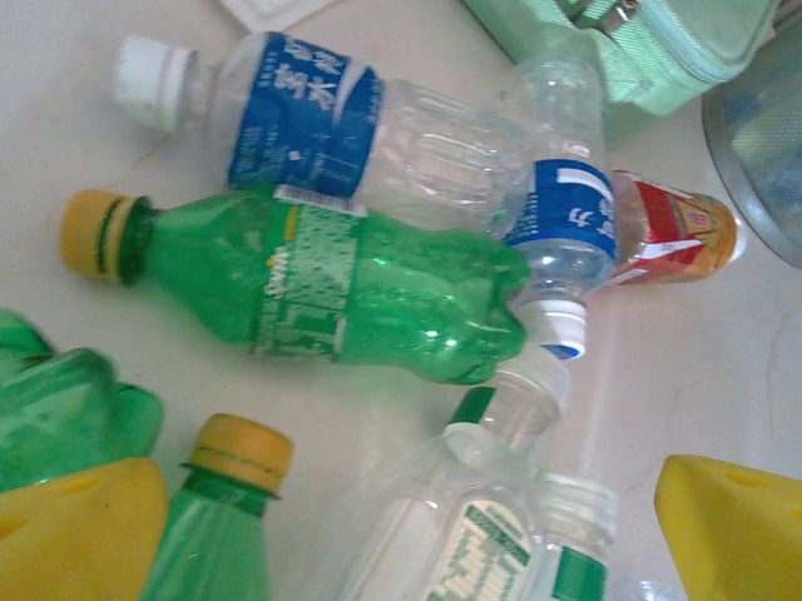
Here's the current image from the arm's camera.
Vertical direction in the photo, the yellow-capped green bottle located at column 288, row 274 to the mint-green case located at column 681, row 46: up.
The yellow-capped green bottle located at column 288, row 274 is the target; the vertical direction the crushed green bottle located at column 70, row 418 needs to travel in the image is up.
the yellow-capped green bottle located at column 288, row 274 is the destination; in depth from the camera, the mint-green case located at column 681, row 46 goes closer
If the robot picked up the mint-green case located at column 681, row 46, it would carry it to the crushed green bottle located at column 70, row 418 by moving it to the left in the frame.
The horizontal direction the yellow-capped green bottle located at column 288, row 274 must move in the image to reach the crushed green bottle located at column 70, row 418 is left.
